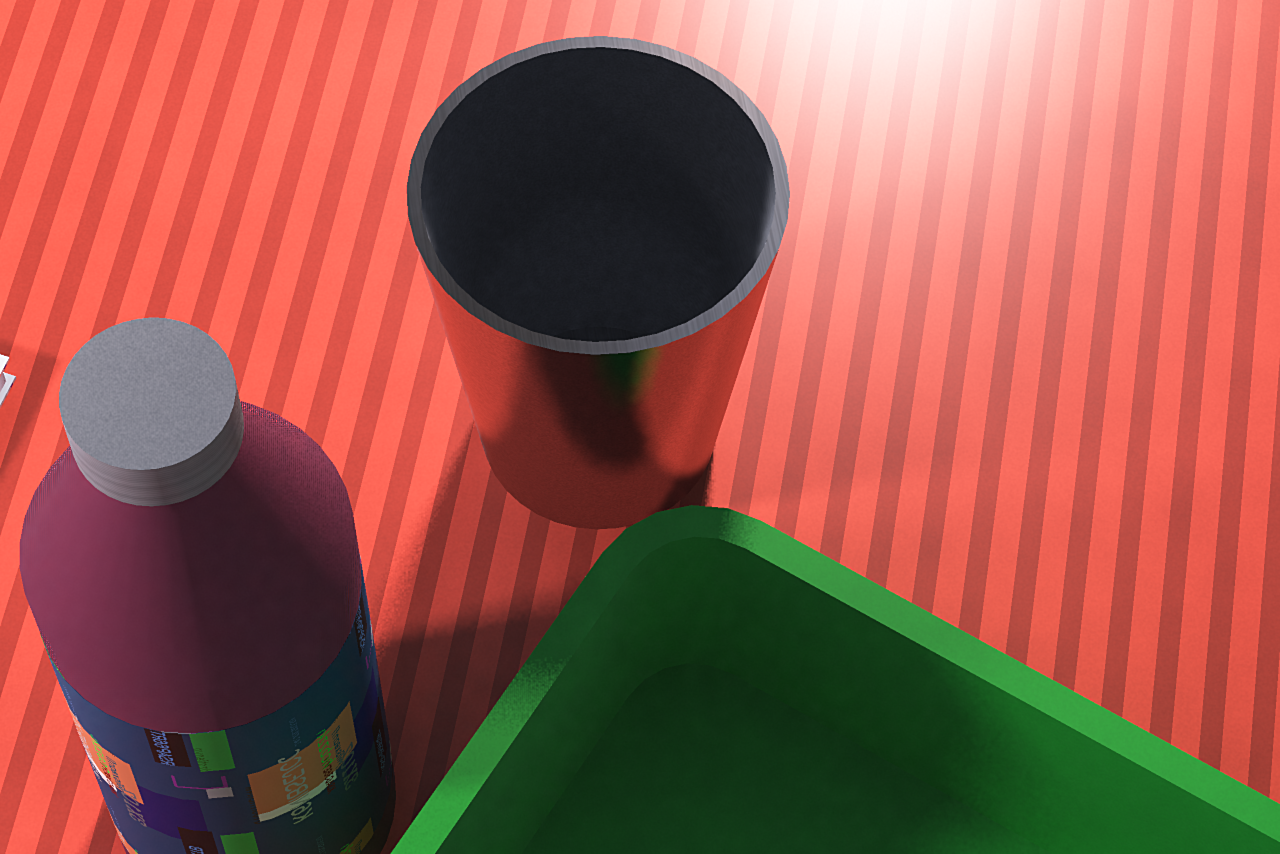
Measured from the camera, the bottle at (206, 609) is 20.4 in away.
The distance separating the bottle at (206, 609) and the cup at (598, 249) is roughly 7.7 in.
The real-world distance between the spot at pixel (1230, 191) and the spot at pixel (1055, 721) is approximately 7.8 in.
With the spot at pixel (1055, 721) set to zero depth, the spot at pixel (748, 65) sits at 6.3 in.
The camera sees the cup at (598, 249) at a depth of 27.0 in.
The depth of the spot at pixel (1230, 191) is 29.0 in.
